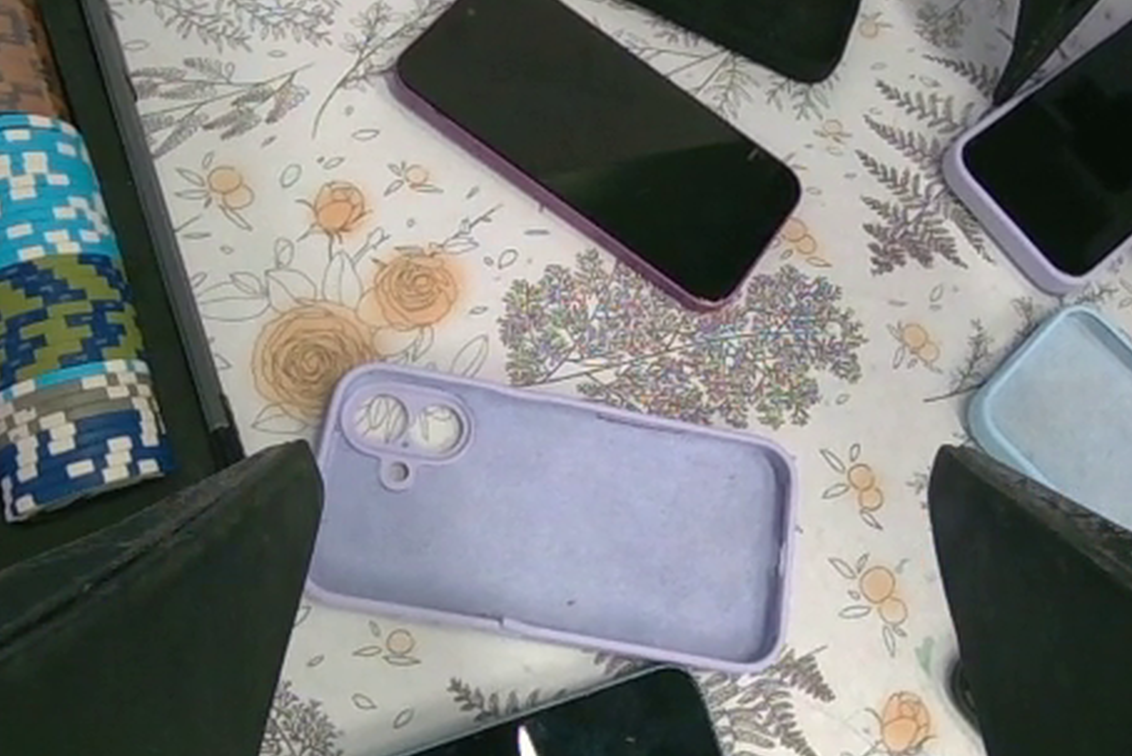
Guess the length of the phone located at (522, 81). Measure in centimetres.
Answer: 14.5 centimetres
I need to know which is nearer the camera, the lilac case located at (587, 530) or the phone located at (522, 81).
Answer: The lilac case
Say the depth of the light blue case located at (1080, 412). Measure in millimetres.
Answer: 400 millimetres
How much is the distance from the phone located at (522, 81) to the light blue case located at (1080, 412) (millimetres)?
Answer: 241 millimetres
